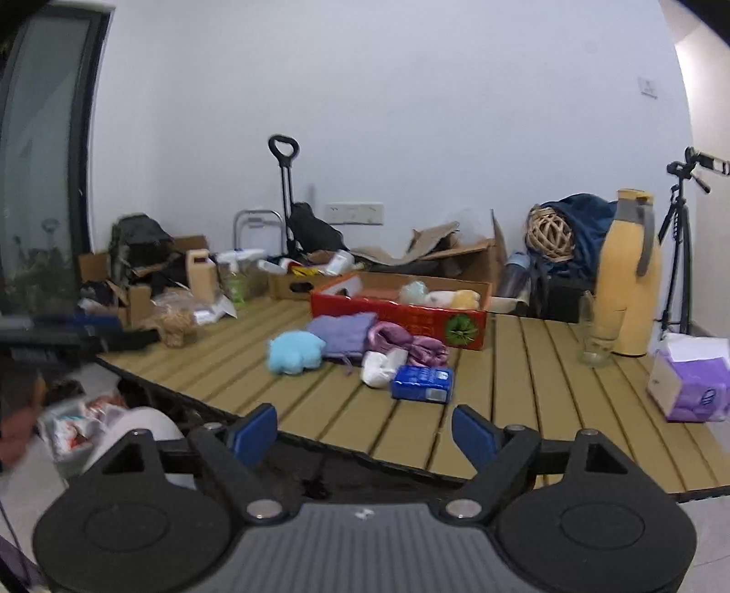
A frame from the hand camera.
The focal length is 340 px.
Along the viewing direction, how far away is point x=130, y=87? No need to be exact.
I'd say 131 cm.
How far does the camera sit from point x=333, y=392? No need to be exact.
The camera is 44 cm from point x=333, y=392.
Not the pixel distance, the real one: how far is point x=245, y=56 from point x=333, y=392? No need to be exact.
175 cm or so.
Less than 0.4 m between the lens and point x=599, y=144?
no
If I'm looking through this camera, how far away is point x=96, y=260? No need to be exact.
I'd say 146 cm.
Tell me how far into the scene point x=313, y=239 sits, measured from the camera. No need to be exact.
It's 120 cm away.
